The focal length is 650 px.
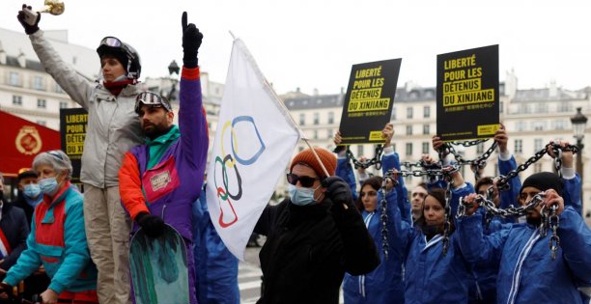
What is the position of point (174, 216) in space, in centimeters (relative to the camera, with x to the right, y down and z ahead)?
(-70, 37, 377)

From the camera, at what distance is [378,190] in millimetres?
5863

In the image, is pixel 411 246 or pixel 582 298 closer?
pixel 582 298

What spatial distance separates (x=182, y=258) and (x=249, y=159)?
0.69 metres

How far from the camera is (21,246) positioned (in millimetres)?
6307

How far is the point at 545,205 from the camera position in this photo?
13.0 ft

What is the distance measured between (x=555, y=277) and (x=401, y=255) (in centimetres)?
150

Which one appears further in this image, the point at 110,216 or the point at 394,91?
the point at 394,91

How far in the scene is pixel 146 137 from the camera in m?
4.16

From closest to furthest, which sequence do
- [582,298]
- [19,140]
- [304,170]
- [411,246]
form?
[304,170] → [582,298] → [411,246] → [19,140]

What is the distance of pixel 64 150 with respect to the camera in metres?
7.02

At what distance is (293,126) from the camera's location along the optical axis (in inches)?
148

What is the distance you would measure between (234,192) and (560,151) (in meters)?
2.24

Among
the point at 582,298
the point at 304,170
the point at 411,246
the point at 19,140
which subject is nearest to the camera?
the point at 304,170

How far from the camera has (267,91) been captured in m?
3.86

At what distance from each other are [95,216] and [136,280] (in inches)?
20.6

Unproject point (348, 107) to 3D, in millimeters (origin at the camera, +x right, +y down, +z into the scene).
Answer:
(473, -399, 5873)

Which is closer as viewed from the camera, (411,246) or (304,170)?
(304,170)

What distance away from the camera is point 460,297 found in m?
4.81

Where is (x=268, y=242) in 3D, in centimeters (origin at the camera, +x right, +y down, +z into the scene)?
(-15, 52, 372)

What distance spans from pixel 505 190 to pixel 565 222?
1.55 m

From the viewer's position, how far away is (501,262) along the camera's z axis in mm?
4648

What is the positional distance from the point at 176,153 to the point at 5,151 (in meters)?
8.25
